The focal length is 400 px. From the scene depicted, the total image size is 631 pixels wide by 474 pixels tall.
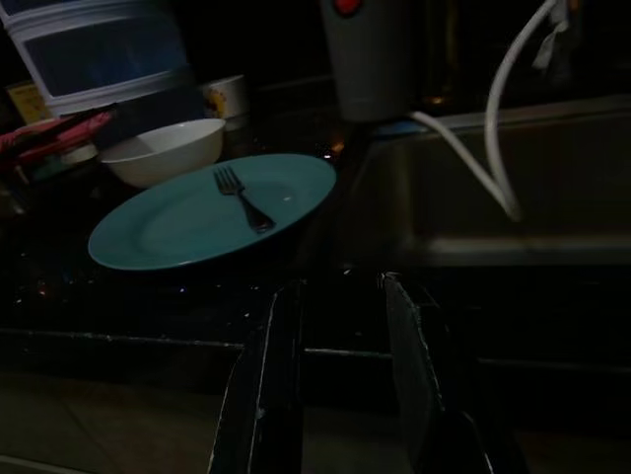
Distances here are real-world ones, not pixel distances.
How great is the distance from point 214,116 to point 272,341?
604 millimetres

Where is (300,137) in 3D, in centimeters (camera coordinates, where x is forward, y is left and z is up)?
(47.7, 1.9, 11.2)

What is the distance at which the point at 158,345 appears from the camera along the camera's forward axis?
0.206m

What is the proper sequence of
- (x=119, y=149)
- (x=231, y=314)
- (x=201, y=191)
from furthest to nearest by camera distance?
(x=119, y=149) → (x=201, y=191) → (x=231, y=314)

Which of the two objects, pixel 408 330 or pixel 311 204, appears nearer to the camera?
pixel 408 330

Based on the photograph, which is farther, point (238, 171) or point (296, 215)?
point (238, 171)

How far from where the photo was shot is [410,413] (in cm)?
7.7

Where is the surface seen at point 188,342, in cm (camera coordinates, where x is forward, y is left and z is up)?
(20.0, 6.4, -5.5)

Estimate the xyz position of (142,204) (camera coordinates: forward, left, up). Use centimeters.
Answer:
(35.5, 15.5, 2.4)

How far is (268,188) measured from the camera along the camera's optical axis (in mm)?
353

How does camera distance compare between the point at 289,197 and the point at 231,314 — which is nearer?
the point at 231,314

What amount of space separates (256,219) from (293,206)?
0.031 metres

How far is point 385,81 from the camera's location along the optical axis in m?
0.482

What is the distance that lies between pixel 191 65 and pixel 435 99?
38.9 cm

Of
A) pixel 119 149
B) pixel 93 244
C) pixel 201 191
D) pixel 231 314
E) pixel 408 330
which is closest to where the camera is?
pixel 408 330

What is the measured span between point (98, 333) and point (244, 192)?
173 millimetres

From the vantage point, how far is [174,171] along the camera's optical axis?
42.1cm

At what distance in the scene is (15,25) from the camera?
545mm

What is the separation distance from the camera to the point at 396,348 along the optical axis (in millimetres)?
91

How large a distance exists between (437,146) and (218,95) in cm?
34.3

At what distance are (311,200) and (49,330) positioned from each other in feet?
0.613

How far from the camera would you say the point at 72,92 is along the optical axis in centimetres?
59.7

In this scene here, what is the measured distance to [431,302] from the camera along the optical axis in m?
0.086
